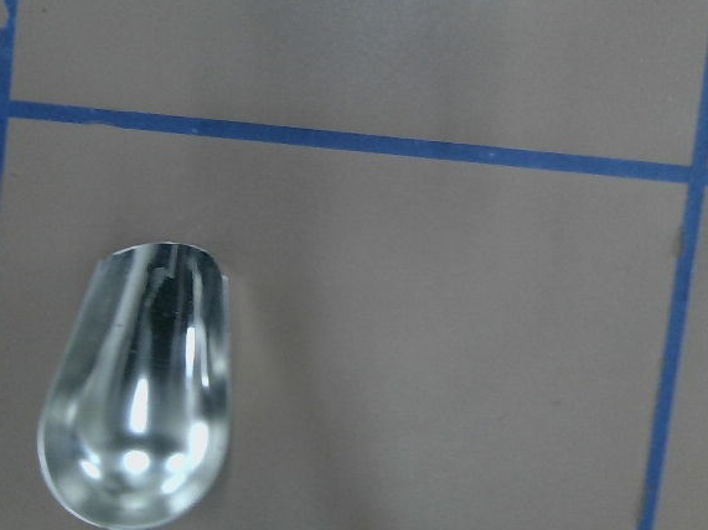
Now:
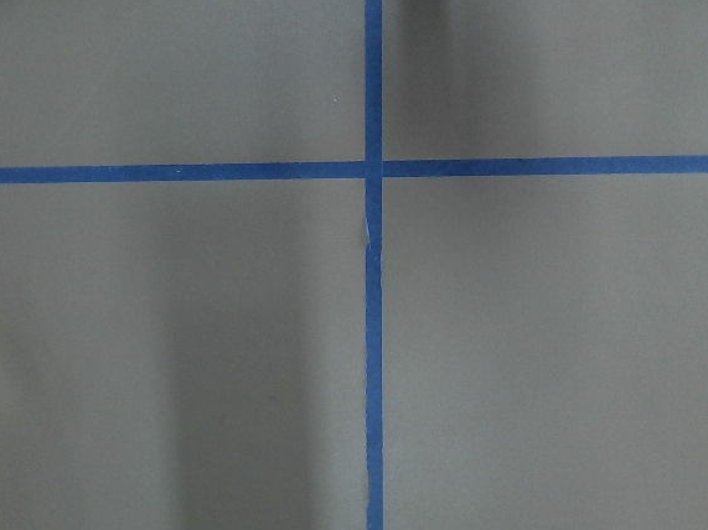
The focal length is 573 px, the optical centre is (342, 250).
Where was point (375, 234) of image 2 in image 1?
[689, 243]
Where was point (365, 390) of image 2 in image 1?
[656, 401]
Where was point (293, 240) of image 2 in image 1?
[603, 240]
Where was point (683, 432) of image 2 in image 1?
out of view
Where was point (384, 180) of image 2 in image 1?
[707, 188]
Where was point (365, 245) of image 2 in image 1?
[677, 253]
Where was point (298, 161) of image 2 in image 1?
[620, 158]
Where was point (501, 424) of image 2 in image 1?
out of view
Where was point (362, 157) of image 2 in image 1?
[689, 162]
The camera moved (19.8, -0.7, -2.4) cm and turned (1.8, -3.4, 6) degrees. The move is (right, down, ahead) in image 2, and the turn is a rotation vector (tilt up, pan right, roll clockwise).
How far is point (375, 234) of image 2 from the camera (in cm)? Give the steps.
In image 1: (689, 243)
Lens distortion: small
Without the rotation = (689, 243) rotated by (-1.8, 3.4, -6) degrees = (735, 222)
Disparity in x = 735 - 375 = 360 px
Pixels from centre = 735 - 342 = 393 px
Depth = (focal length * move right - pixels from centre * move ahead) / disparity = (573 * 19.8 - 393 * (-2.4)) / 360 = (11345.4 - (-943.2)) / 360 = 12288.6 / 360 = 34.1 cm
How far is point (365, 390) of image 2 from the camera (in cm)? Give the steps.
In image 1: (656, 401)
Lens distortion: small
Without the rotation = (656, 401) rotated by (-1.8, 3.4, -6) degrees = (720, 389)
Disparity in x = 720 - 365 = 355 px
Pixels from centre = 720 - 342 = 378 px
Depth = (focal length * move right - pixels from centre * move ahead) / disparity = (573 * 19.8 - 378 * (-2.4)) / 355 = (11345.4 - (-907.2)) / 355 = 12252.6 / 355 = 34.5 cm
